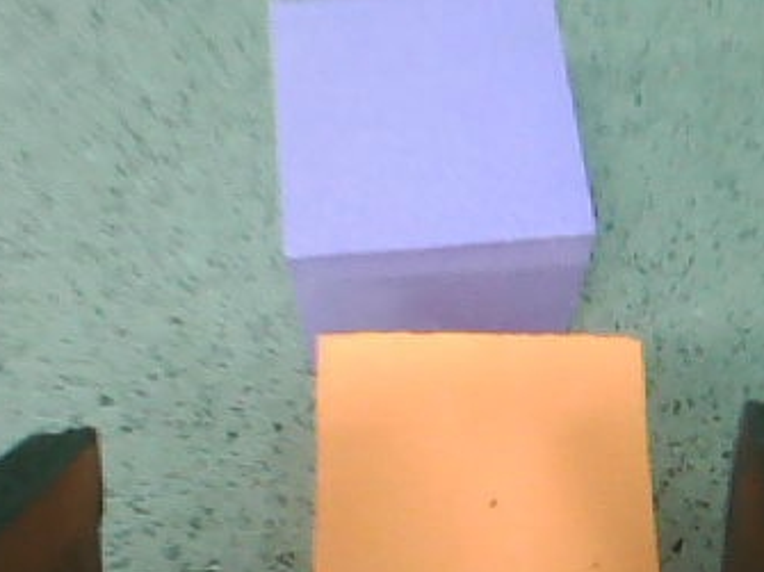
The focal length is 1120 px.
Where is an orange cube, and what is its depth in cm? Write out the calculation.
Location: (484, 507)
Endpoints: (318, 528), (653, 528)
Apparent span = 653 - 318 = 335 px
Real span: about 5.7 cm
Distance = focal length * real span / apparent span = 1120 * 5.7 / 335 = 19.1 cm
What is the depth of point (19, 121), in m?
0.30
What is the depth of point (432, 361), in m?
0.20
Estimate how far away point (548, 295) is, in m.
0.24
